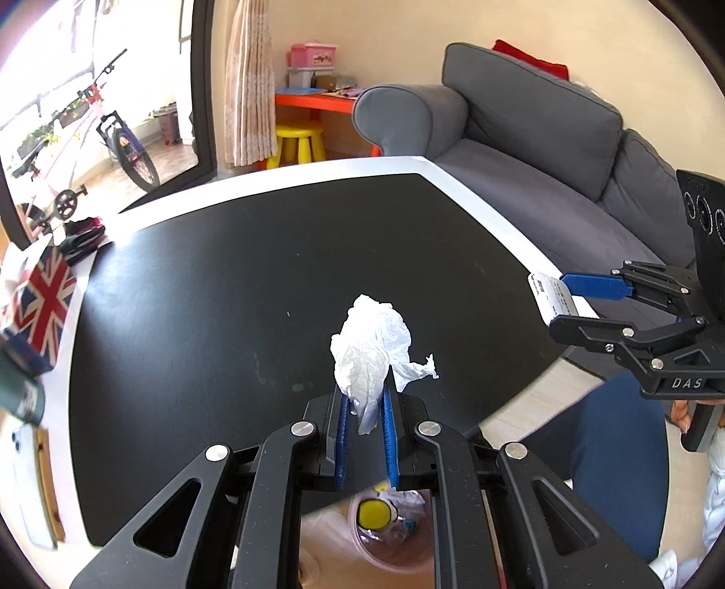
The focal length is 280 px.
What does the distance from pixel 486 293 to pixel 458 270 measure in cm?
4.9

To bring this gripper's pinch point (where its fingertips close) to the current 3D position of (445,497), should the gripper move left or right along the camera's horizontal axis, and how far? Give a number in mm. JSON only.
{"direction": "right", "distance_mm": 18}

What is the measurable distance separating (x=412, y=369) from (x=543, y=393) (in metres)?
0.87

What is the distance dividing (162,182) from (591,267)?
1911 millimetres

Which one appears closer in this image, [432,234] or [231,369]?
[231,369]

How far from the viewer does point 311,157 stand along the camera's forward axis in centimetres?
138.5

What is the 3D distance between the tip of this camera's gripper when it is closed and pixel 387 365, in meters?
0.03

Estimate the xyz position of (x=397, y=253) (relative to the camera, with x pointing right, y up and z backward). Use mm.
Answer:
(42, 70, -354)

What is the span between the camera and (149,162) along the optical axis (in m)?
1.15

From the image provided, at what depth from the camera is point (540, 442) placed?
0.38m

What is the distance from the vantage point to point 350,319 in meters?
0.13

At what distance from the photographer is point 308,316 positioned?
0.27 metres

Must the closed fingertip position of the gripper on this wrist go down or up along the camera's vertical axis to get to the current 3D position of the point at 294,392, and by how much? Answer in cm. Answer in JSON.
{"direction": "down", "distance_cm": 3.7}

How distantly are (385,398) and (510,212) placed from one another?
0.64m

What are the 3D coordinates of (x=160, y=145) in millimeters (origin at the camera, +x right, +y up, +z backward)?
(-1853, 1470, -1681)

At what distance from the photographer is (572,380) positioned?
78.7 centimetres

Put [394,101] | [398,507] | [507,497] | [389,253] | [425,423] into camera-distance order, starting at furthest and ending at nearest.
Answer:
1. [394,101]
2. [398,507]
3. [389,253]
4. [425,423]
5. [507,497]

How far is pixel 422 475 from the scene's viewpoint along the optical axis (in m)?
0.06

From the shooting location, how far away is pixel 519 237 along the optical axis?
0.43 metres

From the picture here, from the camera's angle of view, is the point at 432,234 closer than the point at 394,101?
Yes

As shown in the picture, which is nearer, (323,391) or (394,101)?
(323,391)

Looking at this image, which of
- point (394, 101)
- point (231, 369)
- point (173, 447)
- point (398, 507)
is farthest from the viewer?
point (394, 101)

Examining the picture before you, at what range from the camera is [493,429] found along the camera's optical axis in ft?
2.15

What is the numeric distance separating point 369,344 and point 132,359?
0.27 metres

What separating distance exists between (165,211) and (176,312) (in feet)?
0.80

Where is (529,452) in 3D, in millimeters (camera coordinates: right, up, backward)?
(46, -41, -61)

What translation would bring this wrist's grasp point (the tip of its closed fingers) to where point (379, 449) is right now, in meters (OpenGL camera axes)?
(0.011, -0.079, -0.072)
